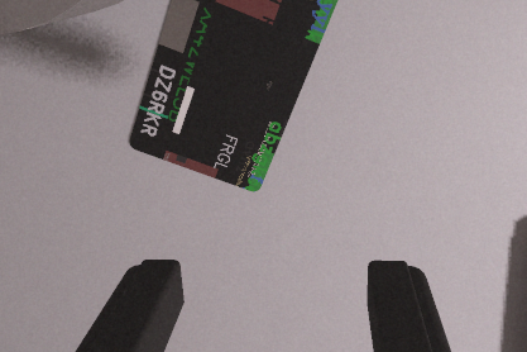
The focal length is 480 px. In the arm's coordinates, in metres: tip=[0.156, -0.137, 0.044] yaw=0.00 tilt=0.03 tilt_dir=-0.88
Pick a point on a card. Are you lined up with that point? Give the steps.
Card: at (230, 61)
Going straight down, the gripper lands at: (291, 139)
Gap right in the image ≈ -0.021 m
Gap up in the image ≈ 0.031 m
Image right, in the arm's axes = (cos(yaw), sin(yaw)) = (cos(0.00), sin(0.00)) = (1.000, 0.000)
Image up, in the arm's axes = (-sin(yaw), cos(yaw)) = (0.000, 1.000)
Move = gap right × image right + gap up × image up = -0.021 × (1.000, 0.000) + 0.031 × (0.000, 1.000) = (-0.021, 0.031) m
New position = tip + move = (0.156, -0.137) + (-0.021, 0.031) = (0.135, -0.106) m
Distance to move = √((-0.021)² + 0.031²) = 0.037 m
Lined up (within 0.02 m)? 0.037 ≥ 0.02, so no
